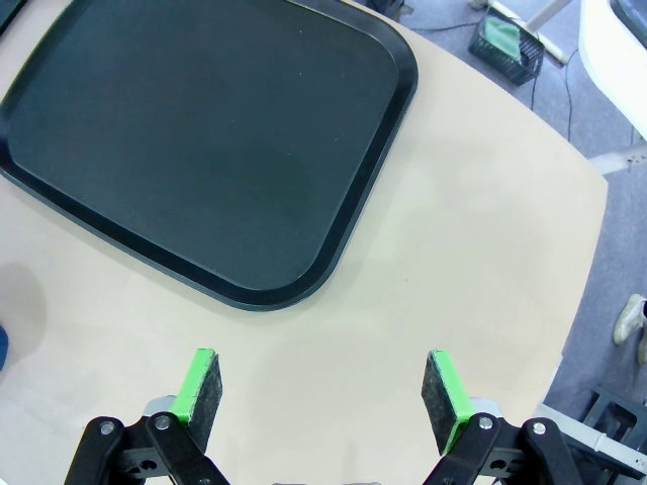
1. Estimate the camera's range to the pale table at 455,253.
About 28.9 centimeters.
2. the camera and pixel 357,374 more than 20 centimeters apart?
Yes.
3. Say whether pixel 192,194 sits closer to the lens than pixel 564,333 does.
Yes.
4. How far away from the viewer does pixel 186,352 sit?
About 25.7 centimeters.
